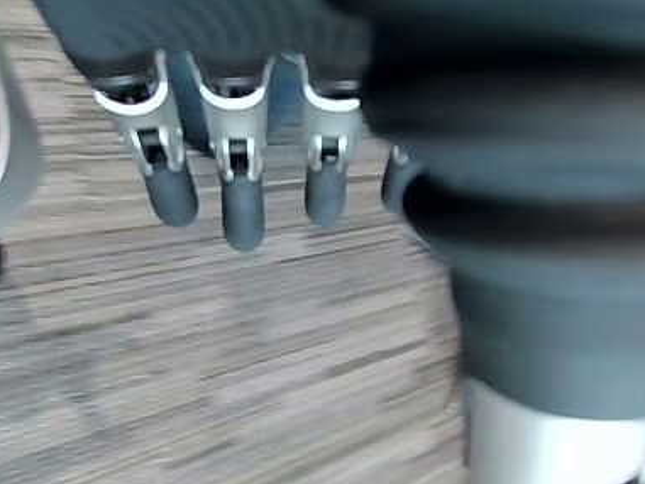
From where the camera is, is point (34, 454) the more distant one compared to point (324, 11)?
yes

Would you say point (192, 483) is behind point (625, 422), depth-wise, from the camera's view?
yes

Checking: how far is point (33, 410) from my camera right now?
around 50.5 centimetres

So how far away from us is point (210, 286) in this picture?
around 65.4 centimetres

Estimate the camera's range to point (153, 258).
around 62.1 centimetres

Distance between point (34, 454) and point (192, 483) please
around 17.9 centimetres

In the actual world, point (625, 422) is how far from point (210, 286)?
around 60.0 centimetres

